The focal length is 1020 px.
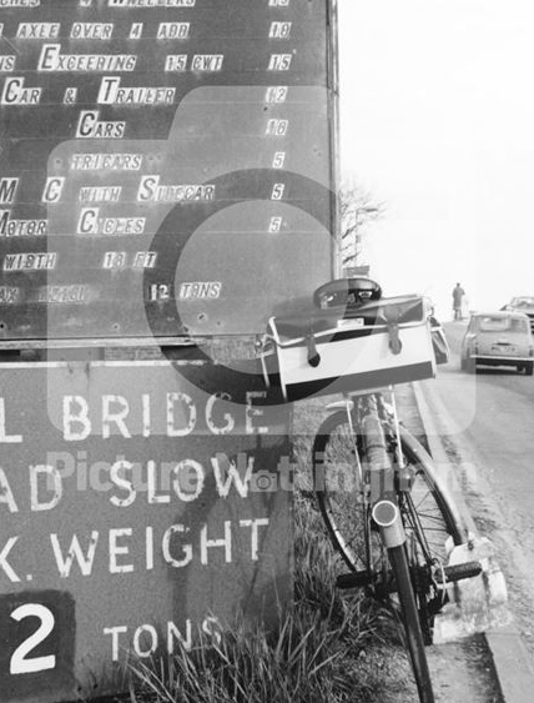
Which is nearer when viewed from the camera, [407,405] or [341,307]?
[341,307]

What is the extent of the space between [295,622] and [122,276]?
4.86 ft

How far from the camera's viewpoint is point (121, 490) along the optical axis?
11.2 ft

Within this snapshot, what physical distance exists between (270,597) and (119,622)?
529 mm

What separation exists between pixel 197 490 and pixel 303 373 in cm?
62

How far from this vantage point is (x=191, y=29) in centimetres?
399

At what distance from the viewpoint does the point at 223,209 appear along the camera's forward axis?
4.08 meters

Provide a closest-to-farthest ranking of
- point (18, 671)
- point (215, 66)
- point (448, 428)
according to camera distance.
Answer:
point (18, 671) < point (215, 66) < point (448, 428)

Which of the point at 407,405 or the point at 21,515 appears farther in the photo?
the point at 407,405

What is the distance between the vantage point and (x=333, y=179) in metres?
4.15

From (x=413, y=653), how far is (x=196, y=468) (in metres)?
0.93

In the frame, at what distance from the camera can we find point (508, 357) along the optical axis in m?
21.9

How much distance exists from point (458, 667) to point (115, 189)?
2331mm

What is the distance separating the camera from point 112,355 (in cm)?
722

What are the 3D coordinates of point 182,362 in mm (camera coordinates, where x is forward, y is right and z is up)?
(3506, -289, -37)

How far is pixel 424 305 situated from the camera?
3224 mm

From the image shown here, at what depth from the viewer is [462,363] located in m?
24.0

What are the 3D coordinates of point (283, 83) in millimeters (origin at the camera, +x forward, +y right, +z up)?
(4060, 68, 1082)

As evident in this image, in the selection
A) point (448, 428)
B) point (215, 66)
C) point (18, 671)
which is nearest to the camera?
point (18, 671)

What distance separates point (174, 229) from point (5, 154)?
2.35 ft

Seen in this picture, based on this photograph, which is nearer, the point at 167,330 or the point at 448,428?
the point at 167,330

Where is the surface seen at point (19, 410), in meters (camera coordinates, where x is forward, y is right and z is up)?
(3.28, -0.80, -0.19)

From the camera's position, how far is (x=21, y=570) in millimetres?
3284
